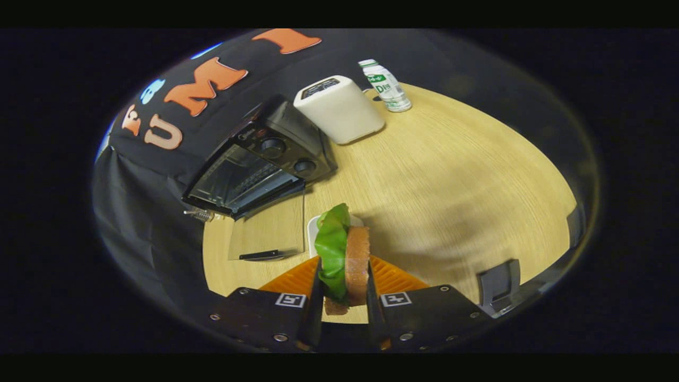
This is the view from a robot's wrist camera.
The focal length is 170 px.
Where in the image do you see the worktop, and how far from the camera (in millimeters)? Not visible? Then just say "null". -> 450,175, 213 mm
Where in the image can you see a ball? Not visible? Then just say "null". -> null
From where this photo was taken, how far away is pixel 451,207? Answer in millimeters. -> 199
